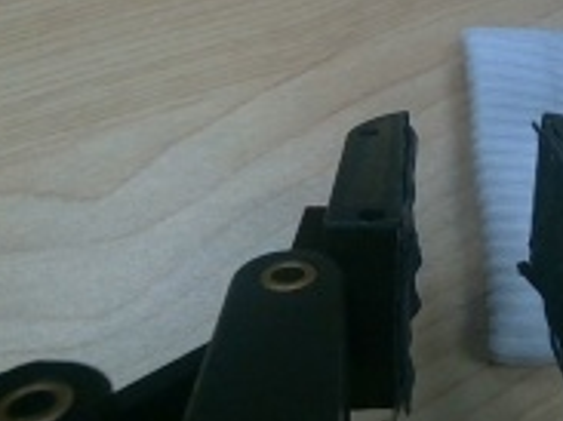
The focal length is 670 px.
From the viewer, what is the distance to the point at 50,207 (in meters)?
0.148

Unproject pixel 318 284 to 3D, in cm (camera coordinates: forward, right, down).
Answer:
(7.2, 0.4, 0.8)

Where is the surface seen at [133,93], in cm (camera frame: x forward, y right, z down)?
(15.6, -3.2, -2.6)

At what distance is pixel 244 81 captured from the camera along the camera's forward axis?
0.153m

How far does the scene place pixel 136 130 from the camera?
15.2 centimetres

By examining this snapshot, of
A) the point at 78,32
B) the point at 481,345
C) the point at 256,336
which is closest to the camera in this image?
the point at 256,336

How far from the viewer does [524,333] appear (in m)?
0.117

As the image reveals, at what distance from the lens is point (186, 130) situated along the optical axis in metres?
0.150

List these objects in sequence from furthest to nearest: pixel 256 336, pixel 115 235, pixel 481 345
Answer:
pixel 115 235 → pixel 481 345 → pixel 256 336

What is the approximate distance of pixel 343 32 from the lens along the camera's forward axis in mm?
154

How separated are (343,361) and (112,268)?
87mm

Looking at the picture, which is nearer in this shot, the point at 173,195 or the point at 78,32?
the point at 173,195

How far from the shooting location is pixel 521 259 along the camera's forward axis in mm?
122

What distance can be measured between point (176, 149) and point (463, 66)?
6.6 cm

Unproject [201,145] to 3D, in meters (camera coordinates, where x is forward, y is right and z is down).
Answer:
(0.148, -0.016, -0.014)

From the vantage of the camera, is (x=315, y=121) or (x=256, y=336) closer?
(x=256, y=336)

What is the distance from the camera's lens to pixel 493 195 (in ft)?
0.415

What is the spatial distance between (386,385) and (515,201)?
6.0cm

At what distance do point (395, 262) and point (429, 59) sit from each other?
0.086m

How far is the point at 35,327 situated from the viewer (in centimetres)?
13.9

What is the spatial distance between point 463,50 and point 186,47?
64 mm

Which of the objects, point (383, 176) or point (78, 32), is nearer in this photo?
point (383, 176)

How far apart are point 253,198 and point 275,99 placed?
2.4cm
